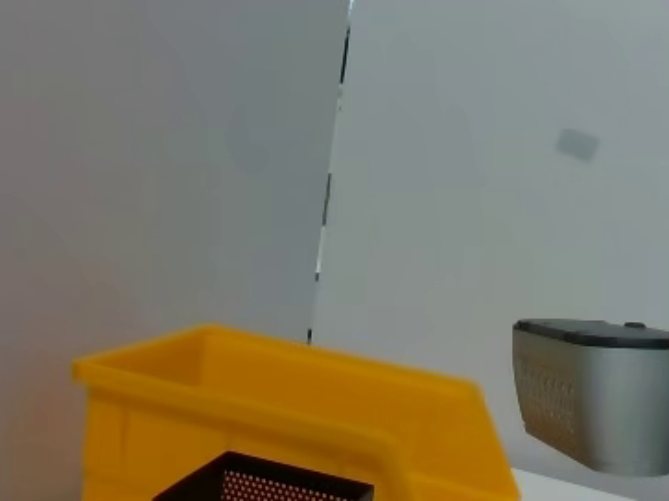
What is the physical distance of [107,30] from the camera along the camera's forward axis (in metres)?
0.651

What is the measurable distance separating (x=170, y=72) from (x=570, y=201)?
34.0cm

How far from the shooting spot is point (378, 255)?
929 mm

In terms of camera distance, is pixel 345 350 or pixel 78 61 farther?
pixel 345 350

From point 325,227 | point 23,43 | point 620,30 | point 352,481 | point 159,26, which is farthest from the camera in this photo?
point 325,227

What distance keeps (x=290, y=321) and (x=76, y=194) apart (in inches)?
12.12

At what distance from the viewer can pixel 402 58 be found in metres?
0.902

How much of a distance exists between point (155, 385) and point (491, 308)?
1.314 feet

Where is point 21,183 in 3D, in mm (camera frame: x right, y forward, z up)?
(-170, 612, 37)

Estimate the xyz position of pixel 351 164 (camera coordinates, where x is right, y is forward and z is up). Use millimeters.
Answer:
(14, 927, 71)

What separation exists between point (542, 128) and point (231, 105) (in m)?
0.253

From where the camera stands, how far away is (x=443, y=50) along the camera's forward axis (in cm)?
89.1

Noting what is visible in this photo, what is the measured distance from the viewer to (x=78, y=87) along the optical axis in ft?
2.093

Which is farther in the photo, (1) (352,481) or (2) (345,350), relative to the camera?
(2) (345,350)

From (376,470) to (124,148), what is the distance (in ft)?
0.894

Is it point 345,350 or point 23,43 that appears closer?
point 23,43

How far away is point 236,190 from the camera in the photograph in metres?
0.809

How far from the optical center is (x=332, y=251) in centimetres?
94.1

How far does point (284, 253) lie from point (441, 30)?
0.714 ft

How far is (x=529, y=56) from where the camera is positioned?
871 millimetres

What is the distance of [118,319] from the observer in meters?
0.714

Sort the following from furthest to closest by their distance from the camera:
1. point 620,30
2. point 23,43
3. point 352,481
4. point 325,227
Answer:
point 325,227
point 620,30
point 23,43
point 352,481

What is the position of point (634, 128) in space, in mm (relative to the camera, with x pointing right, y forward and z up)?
(229, 853, 94)
